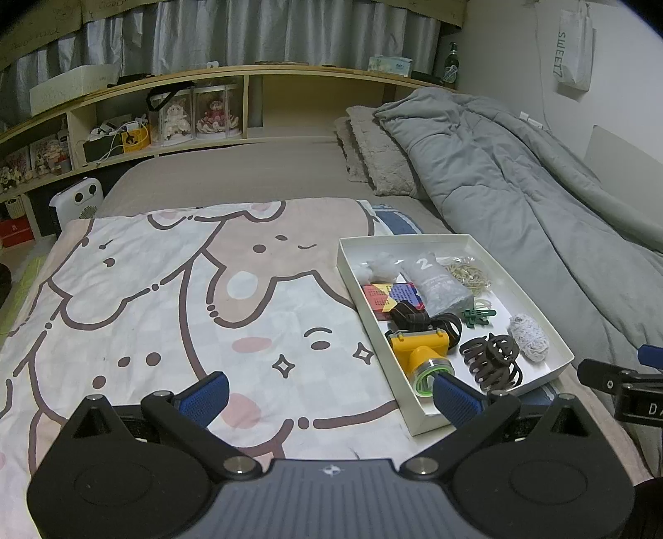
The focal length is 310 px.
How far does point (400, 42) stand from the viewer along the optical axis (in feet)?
3.394

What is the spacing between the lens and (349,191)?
0.812 m

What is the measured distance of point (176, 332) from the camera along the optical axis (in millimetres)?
372

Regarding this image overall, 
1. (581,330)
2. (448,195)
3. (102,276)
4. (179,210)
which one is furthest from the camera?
(448,195)

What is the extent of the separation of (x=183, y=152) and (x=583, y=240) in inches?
47.80

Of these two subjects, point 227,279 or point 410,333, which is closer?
point 410,333

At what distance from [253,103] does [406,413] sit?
1.342 m

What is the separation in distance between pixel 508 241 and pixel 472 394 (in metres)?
0.552

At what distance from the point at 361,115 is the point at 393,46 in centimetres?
62.1

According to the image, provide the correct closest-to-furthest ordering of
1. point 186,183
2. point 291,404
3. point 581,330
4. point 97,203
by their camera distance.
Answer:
point 291,404
point 581,330
point 186,183
point 97,203

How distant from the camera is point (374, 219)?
621 millimetres

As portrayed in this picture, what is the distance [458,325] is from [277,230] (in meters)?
0.376

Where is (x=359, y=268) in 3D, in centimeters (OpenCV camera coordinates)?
(4.4, -5.2, 47.3)

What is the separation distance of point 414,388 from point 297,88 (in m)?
1.318

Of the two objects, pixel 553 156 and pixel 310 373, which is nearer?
pixel 310 373

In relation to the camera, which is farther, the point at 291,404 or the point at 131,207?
the point at 131,207

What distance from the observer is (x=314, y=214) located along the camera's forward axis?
24.45 inches

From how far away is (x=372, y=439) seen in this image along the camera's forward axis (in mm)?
301

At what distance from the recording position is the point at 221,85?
87.0cm

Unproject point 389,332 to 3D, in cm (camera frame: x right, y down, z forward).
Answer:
(7.3, 3.7, 37.6)

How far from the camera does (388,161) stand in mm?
809

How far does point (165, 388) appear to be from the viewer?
1.012 ft

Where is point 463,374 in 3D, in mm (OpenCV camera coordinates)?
(172, 94, 368)
